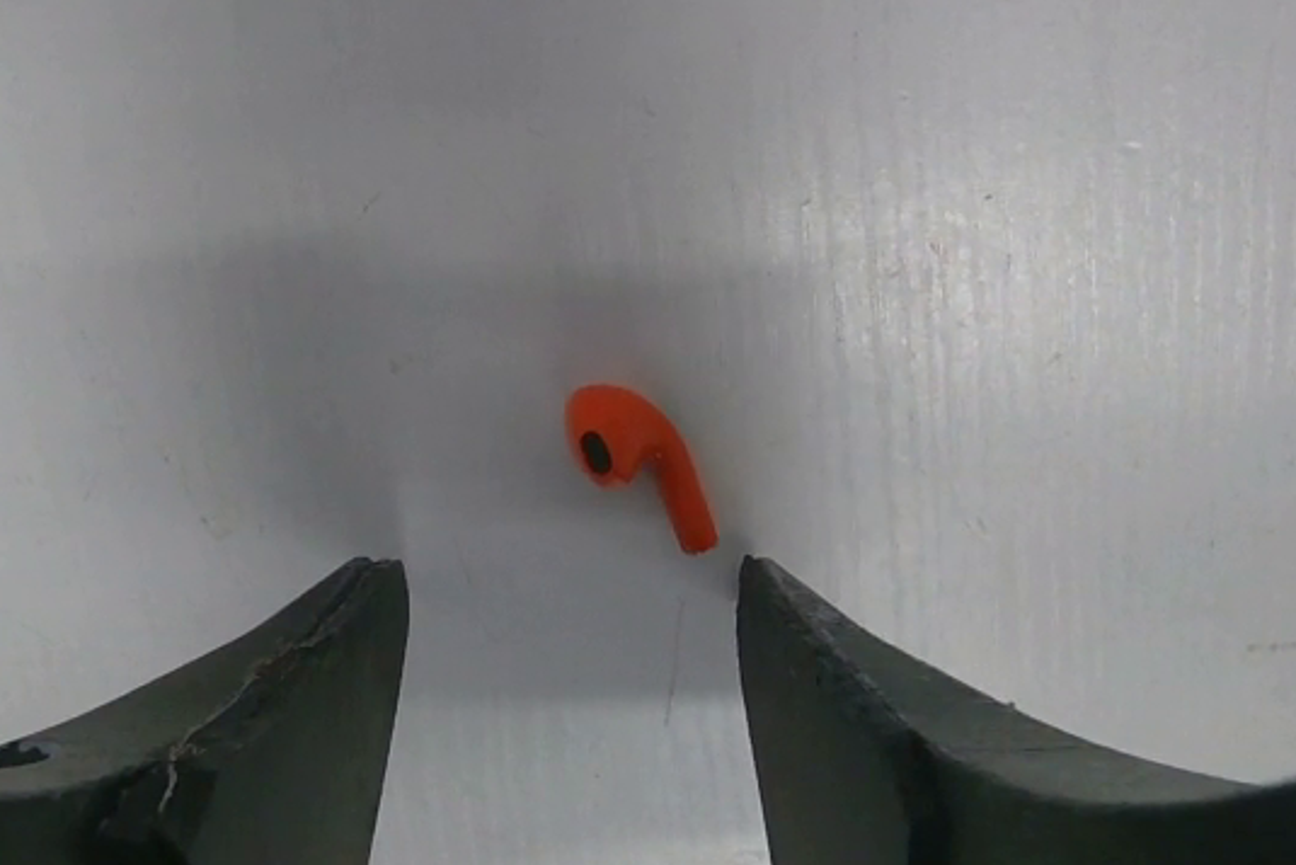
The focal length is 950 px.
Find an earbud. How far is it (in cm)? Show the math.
Position in the image: (621, 434)
Edges: (570, 401), (708, 509)
Apparent span = sqrt((708 - 570)**2 + (509 - 401)**2) = 175 px
Real span ~ 2.7 cm
Distance = focal length * real span / apparent span = 950 * 2.7 / 175 = 14.7 cm
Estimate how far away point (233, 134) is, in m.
0.138
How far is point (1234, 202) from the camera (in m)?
0.131
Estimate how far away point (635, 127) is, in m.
0.134
